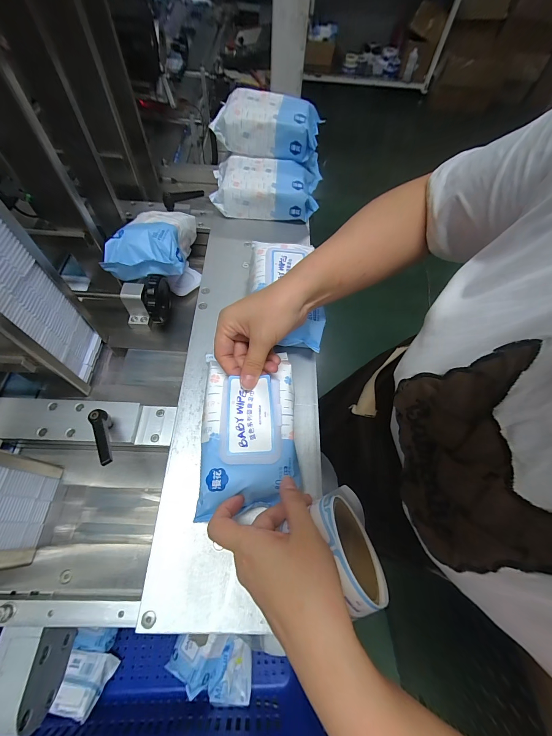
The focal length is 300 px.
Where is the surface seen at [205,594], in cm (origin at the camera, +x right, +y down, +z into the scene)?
(-6.8, 21.9, 28.6)

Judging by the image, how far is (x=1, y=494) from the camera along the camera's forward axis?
286 mm

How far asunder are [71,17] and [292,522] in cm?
62.1

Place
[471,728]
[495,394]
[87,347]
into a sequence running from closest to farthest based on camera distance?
[495,394] → [87,347] → [471,728]

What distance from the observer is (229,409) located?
30.0 centimetres

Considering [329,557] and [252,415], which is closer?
[329,557]

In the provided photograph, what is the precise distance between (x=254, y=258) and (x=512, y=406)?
350 millimetres

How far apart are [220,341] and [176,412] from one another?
0.417 ft

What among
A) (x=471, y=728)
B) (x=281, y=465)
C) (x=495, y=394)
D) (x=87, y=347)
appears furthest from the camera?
(x=471, y=728)

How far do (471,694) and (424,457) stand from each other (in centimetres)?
82.7

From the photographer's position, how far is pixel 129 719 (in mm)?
600

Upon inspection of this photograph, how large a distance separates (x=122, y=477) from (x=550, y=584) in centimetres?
40.0

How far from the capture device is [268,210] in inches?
20.72

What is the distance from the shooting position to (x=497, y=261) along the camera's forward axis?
220mm

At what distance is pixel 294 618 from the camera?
186 millimetres

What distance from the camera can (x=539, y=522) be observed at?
165mm

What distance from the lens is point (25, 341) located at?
307mm

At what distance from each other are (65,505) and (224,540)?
9.73 inches

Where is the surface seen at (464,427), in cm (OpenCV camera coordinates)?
(13.0, 4.1, 20.4)

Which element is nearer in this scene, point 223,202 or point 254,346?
point 254,346

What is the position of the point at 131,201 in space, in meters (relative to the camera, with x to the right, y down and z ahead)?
(-0.265, -0.305, 0.542)

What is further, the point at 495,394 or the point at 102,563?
the point at 102,563

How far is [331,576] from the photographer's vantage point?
0.660 feet
